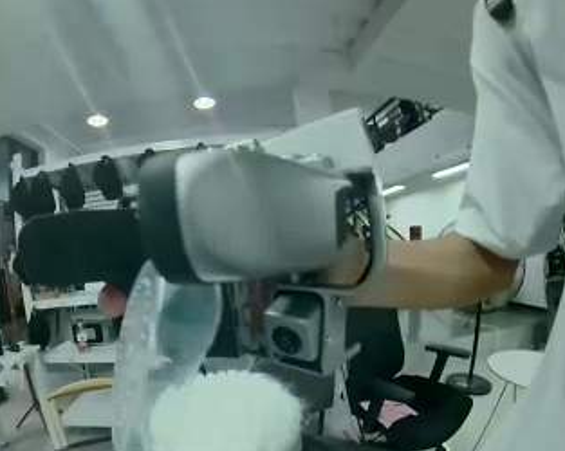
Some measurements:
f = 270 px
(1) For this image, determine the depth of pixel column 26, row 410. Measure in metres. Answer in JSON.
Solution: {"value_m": 1.275}
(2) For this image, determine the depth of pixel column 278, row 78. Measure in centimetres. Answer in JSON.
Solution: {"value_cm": 253.9}
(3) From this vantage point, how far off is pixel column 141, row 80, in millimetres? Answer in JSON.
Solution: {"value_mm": 2172}
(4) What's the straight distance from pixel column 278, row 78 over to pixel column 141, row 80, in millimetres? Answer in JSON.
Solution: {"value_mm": 1194}
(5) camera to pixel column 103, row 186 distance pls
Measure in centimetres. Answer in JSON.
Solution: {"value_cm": 134.4}
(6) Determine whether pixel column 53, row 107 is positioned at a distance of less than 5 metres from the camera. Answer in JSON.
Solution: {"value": true}
